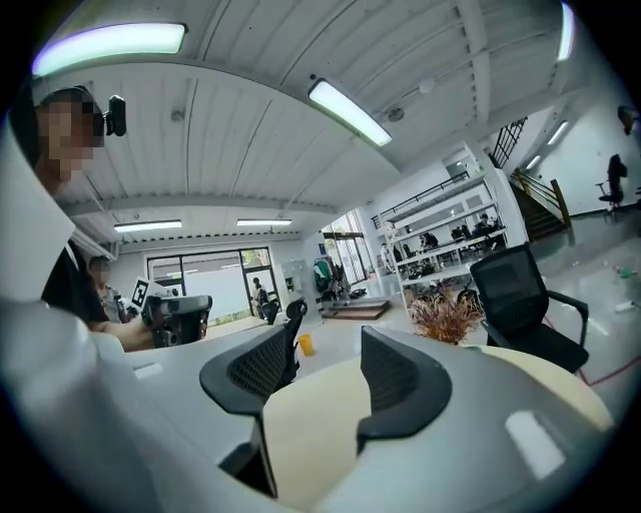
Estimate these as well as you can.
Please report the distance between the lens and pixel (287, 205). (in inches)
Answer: 116.5
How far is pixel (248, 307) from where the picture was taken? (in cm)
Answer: 403.9
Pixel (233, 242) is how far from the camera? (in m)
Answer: 3.994
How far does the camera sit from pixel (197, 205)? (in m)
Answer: 1.965
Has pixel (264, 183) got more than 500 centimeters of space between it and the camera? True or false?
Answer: False
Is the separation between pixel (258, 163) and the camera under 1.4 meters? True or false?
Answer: False
